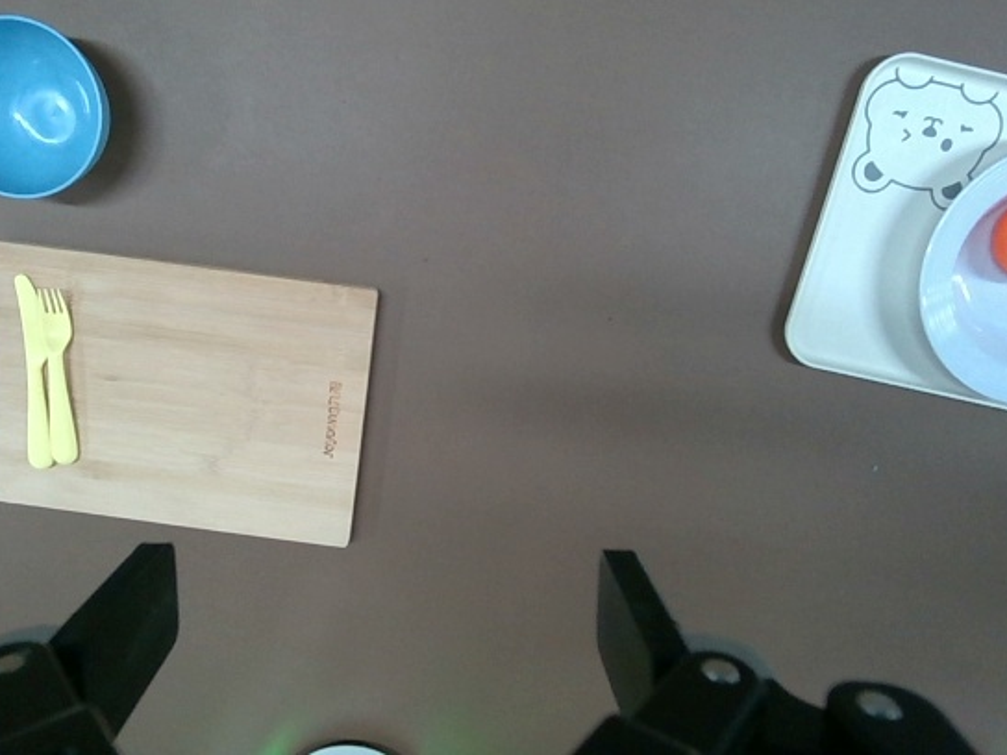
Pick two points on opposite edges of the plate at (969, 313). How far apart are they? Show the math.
Actual span ≈ 17.2 cm
Opposite edges: (969, 185), (969, 385)
Apparent span = 385 − 185 = 200 px
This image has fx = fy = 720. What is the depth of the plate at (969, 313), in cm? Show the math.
Distance = focal length × actual span ÷ apparent span = 720 × 17.2 ÷ 200 = 61.9 cm
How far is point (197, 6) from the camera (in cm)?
57.6
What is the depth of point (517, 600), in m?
0.673
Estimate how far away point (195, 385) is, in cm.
62.5
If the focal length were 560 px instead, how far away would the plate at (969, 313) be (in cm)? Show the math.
Distance = focal length × actual span ÷ apparent span = 560 × 17.2 ÷ 200 = 48.2 cm
